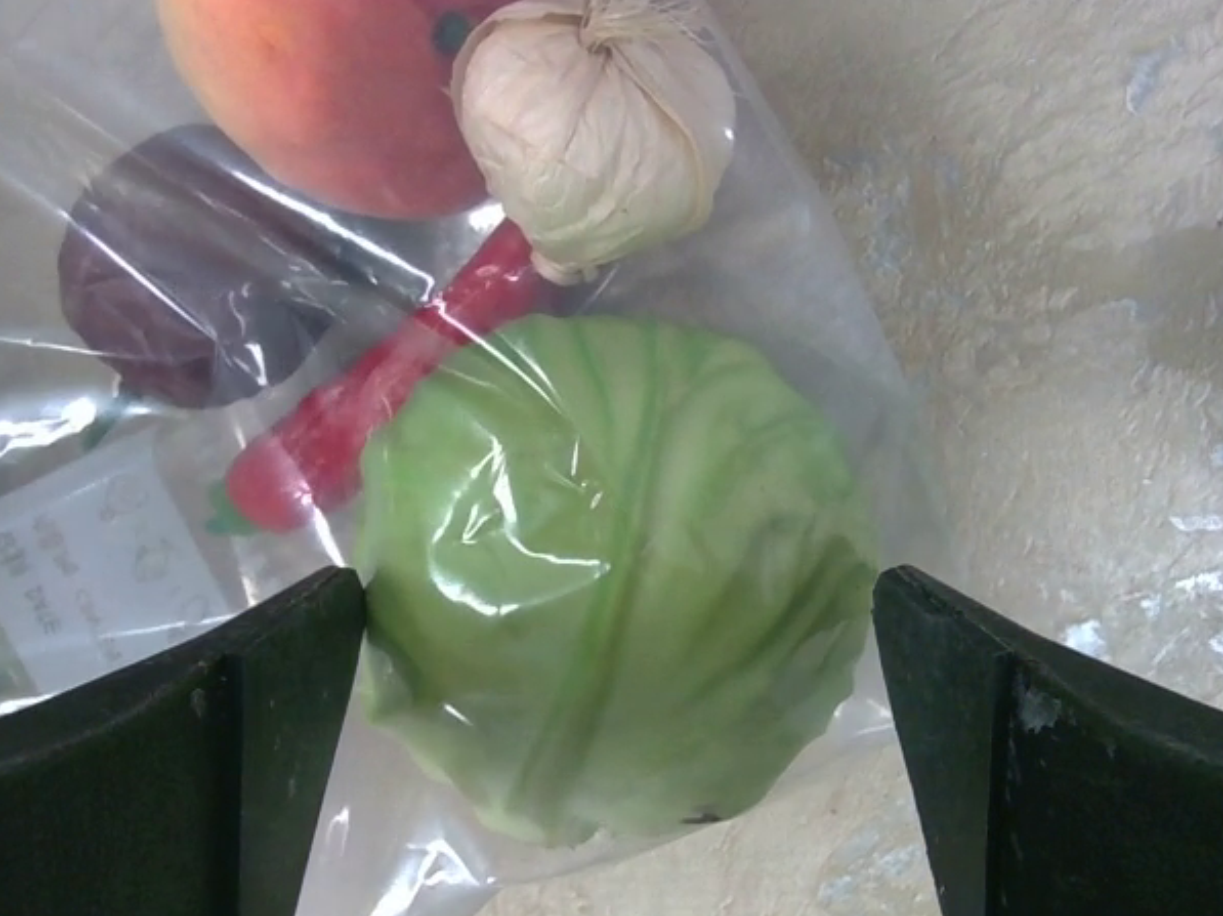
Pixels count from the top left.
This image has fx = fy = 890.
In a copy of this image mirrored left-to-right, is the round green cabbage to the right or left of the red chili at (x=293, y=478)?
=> left
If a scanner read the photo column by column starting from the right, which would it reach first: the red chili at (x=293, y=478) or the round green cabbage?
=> the round green cabbage
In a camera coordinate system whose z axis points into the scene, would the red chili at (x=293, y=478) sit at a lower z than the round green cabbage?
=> no
